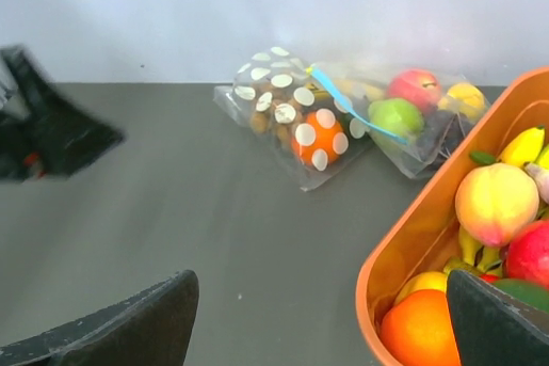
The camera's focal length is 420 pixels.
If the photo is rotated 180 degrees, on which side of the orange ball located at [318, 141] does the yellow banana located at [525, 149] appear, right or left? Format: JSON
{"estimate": "left"}
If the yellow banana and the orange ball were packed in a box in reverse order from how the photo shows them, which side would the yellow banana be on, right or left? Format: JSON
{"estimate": "left"}
